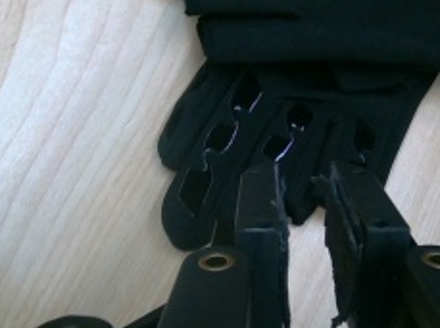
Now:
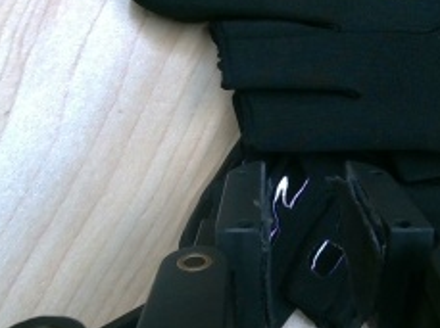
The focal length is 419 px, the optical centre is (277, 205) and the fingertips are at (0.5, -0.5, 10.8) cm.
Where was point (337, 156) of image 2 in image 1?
[286, 72]
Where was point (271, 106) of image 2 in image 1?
[227, 29]
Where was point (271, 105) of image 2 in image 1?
[227, 28]
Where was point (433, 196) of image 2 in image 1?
[370, 103]
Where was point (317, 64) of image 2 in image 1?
out of view
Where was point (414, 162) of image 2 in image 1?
[349, 74]
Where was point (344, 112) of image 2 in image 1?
[287, 31]
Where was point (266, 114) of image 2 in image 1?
[223, 35]
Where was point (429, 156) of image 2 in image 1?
[364, 70]
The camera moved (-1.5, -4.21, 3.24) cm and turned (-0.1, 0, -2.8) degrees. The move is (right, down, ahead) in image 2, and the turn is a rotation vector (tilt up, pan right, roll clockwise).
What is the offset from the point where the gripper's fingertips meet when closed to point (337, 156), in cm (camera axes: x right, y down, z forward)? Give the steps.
Same point in image 1: (286, 72)
Lens distortion: small
Without the rotation = (286, 72) rotated by (0.1, 0, 2.8) degrees = (293, 72)
Disparity in y = 72 - 156 = -84 px
Pixels from centre = 72 - 205 = -133 px
Depth = (focal length × move down - pixels from centre × move ahead) / disparity = (419 × (-4.21) - (-133) × 3.24) / (-84) = (-1763.99 - (-430.92)) / (-84) = -1333.07 / (-84) = 15.9 cm
Right of the camera = (x - centre x) × depth / focal length = (337 - 277) × 15.9 / 419 = 2.3 cm
Down from the camera = (y - centre y) × depth / focal length = (156 - 205) × 15.9 / 419 = -1.9 cm
Offset = (right, down, depth) - fingertips = (2.3, -1.9, 15.9) - (0.5, -0.5, 10.8) = (1.8, -1.4, 5.1) cm
Between the fingers? no
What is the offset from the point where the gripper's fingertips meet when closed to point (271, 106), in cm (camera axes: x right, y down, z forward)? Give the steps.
Same point in image 1: (227, 29)
Lens distortion: small
Without the rotation = (227, 29) rotated by (0.1, 0, 2.8) degrees = (236, 26)
Disparity in y = 26 - 106 = -80 px
Pixels from centre = 26 - 205 = -179 px
Depth = (focal length × move down - pixels from centre × move ahead) / disparity = (419 × (-4.21) - (-179) × 3.24) / (-80) = (-1763.99 - (-579.96)) / (-80) = -1184.03 / (-80) = 14.8 cm
Right of the camera = (x - centre x) × depth / focal length = (271 - 277) × 14.8 / 419 = -0.2 cm
Down from the camera = (y - centre y) × depth / focal length = (106 - 205) × 14.8 / 419 = -3.5 cm
Offset = (right, down, depth) - fingertips = (-0.2, -3.5, 14.8) - (0.5, -0.5, 10.8) = (-0.7, -3.0, 4.0) cm
Between the fingers? no
